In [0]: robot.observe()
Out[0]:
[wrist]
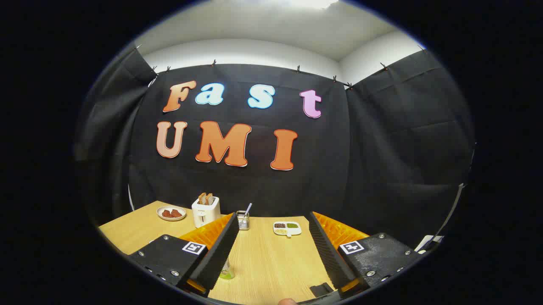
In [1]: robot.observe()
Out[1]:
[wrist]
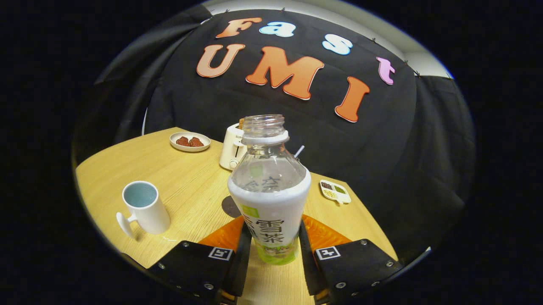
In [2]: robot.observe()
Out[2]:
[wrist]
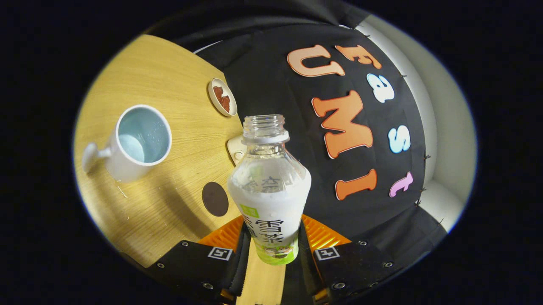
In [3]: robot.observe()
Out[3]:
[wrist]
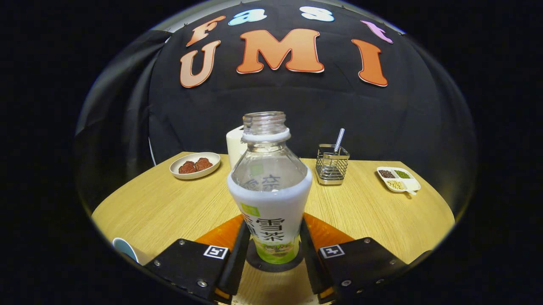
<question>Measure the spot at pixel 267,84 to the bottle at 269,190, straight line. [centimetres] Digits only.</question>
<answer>53.1</answer>
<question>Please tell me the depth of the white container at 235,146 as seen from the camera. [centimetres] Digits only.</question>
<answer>28.3</answer>
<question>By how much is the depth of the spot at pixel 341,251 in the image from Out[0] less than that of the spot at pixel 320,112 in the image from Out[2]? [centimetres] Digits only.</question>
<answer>59.5</answer>
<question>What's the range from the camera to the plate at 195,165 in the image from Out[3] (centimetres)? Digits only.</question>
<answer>46.8</answer>
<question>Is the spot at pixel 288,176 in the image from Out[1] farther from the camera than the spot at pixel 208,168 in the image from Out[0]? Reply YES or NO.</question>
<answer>NO</answer>
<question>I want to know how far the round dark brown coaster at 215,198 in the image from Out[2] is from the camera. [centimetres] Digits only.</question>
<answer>34.1</answer>
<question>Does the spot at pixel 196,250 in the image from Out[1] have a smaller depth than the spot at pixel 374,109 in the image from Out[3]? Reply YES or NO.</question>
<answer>YES</answer>
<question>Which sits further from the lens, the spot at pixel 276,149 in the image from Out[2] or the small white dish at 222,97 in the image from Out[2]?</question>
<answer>small white dish at 222,97 in the image from Out[2]</answer>
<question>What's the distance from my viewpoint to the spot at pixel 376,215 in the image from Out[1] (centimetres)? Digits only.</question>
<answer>69.0</answer>
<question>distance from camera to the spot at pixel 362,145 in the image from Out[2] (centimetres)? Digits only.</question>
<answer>65.4</answer>
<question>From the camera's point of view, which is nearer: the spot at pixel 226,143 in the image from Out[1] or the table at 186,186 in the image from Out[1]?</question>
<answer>table at 186,186 in the image from Out[1]</answer>
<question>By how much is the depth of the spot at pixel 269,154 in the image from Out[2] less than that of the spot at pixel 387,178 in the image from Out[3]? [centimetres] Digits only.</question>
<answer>22.5</answer>
